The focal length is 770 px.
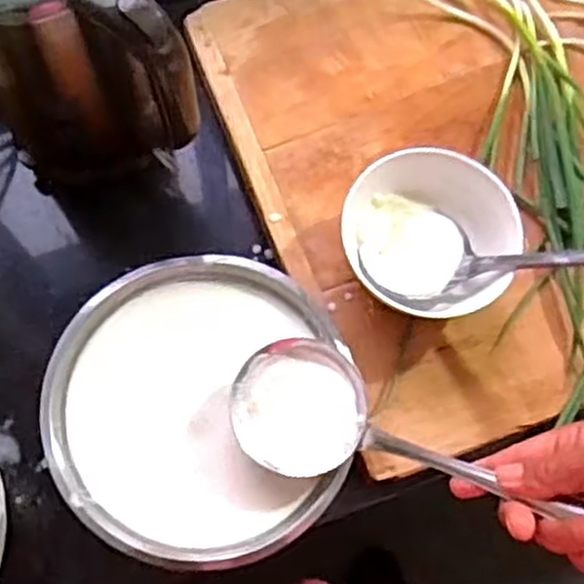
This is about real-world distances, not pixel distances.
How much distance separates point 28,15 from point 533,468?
441mm

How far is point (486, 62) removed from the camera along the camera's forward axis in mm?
720

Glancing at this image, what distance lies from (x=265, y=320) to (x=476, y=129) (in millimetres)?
265

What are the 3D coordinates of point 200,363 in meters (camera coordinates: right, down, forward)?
(-0.077, 0.059, 0.640)

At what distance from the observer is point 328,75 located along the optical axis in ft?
2.351

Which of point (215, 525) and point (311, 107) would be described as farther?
point (311, 107)

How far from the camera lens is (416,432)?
63.7 cm

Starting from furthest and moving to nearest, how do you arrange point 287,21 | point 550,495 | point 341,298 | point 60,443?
point 287,21 > point 341,298 > point 60,443 > point 550,495

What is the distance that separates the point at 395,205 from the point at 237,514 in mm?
284

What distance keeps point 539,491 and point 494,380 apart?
18.0 centimetres

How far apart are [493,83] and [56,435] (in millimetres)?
494

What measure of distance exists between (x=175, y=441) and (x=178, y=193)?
242 mm

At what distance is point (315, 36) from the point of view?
0.727 m

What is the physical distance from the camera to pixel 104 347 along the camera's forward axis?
626 millimetres

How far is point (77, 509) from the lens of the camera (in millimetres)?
568

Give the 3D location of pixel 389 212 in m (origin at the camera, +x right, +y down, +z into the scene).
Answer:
(0.082, -0.068, 0.649)

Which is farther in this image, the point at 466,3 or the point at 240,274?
the point at 466,3

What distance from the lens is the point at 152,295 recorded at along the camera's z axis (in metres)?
0.641

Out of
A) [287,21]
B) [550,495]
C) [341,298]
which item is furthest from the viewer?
[287,21]

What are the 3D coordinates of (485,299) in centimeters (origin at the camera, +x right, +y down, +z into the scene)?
(15.1, 0.6, 60.8)

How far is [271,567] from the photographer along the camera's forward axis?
1.393 meters

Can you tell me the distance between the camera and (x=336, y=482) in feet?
1.935
